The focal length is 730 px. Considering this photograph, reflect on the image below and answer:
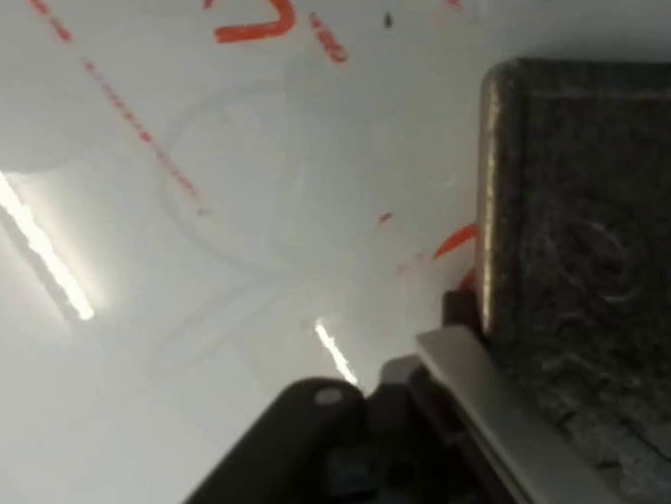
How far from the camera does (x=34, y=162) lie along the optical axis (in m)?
0.175

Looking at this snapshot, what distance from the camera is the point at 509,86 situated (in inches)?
5.12

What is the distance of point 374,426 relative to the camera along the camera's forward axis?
0.382ft

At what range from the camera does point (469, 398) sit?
0.370ft

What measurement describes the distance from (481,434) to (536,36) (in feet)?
0.301

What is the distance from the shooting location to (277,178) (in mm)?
168

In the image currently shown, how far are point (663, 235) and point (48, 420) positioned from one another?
0.488 feet

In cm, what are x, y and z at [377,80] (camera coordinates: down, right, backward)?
(-3.7, 0.9, -16.0)

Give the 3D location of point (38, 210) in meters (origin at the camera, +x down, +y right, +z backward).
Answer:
(-0.010, -0.065, -0.178)

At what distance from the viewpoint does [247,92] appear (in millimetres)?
164

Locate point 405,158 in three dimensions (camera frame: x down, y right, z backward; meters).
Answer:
(-0.021, 0.016, -0.162)

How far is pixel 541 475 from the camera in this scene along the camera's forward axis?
0.086m

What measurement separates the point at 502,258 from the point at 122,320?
9.3cm

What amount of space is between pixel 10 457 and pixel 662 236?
16.1cm

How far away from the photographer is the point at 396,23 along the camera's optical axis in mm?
156

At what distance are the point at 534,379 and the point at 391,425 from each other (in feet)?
0.129

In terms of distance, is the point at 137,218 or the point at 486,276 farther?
the point at 137,218

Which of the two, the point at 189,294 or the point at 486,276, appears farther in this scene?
the point at 189,294

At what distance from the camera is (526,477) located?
0.086 m
